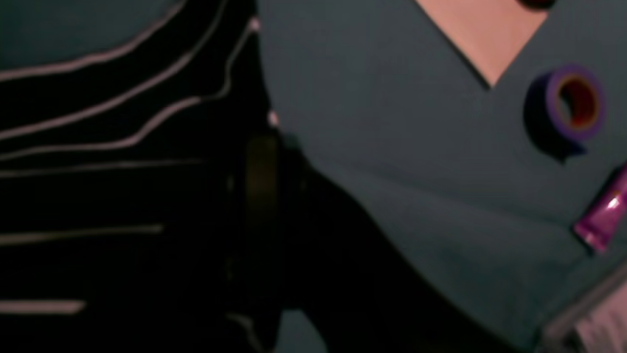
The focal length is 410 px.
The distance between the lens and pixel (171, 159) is 7.0 inches.
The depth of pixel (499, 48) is 11.2 inches.
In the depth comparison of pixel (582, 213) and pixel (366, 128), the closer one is pixel (366, 128).
